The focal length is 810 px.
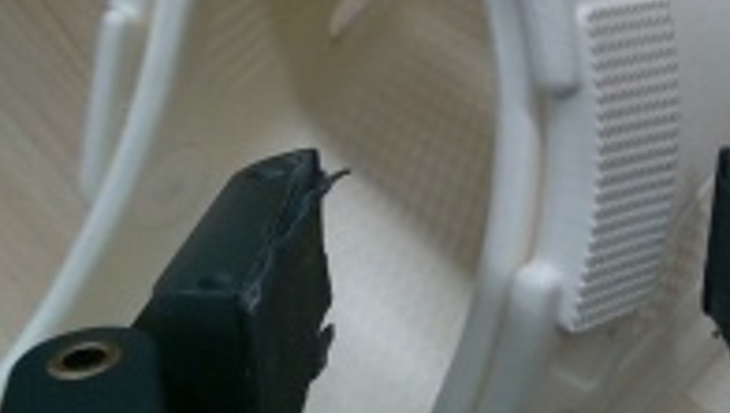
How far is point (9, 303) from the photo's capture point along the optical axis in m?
0.218

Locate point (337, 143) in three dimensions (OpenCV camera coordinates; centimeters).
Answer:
(-0.6, -1.5, 19.3)

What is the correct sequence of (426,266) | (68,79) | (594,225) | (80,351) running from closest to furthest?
1. (80,351)
2. (594,225)
3. (426,266)
4. (68,79)

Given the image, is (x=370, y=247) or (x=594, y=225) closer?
(x=594, y=225)

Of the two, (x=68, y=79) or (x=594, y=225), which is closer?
(x=594, y=225)

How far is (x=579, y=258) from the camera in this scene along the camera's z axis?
0.303 ft

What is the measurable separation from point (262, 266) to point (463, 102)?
0.124 meters

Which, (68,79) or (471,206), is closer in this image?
(471,206)

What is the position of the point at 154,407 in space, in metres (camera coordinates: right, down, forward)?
(-0.016, 0.015, 0.064)

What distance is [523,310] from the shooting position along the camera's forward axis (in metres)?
0.095

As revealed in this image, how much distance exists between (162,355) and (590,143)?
5.1 cm

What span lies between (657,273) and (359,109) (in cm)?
11.8

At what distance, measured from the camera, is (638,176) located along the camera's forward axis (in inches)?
3.38

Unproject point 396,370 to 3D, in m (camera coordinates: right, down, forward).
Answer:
(0.007, 0.034, 0.171)

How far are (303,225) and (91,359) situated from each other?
0.025m

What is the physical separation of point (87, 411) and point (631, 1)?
68mm

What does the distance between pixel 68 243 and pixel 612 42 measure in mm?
168

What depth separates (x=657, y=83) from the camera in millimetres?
79

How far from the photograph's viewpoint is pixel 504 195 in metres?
0.090

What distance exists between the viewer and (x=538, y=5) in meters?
0.087

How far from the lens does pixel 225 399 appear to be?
73mm

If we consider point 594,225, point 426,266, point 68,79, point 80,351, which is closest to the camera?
point 80,351

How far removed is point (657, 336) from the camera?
0.110 m
